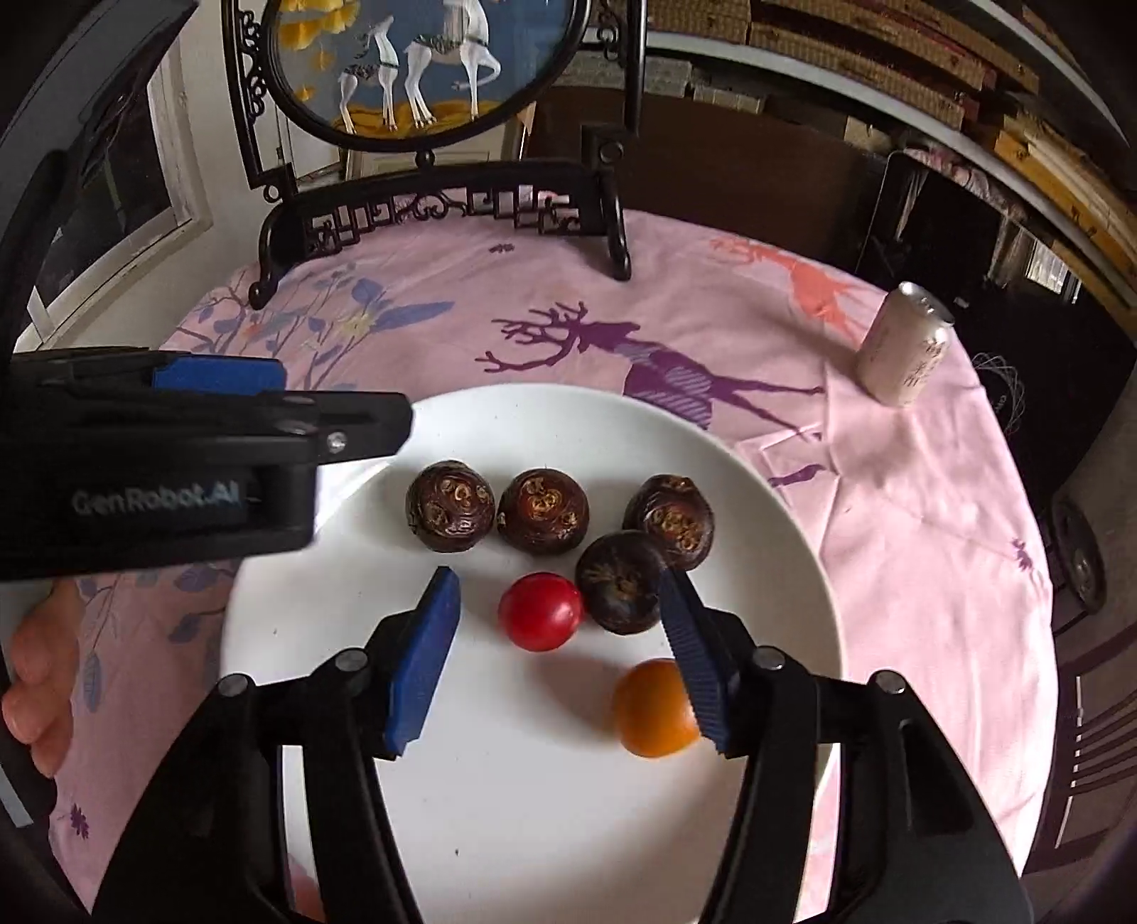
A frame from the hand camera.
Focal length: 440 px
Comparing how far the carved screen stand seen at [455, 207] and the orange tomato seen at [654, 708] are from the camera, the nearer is the orange tomato.
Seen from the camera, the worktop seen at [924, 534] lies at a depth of 19.9 cm.
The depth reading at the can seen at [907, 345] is 23.8 cm.
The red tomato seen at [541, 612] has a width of 3.1 cm.
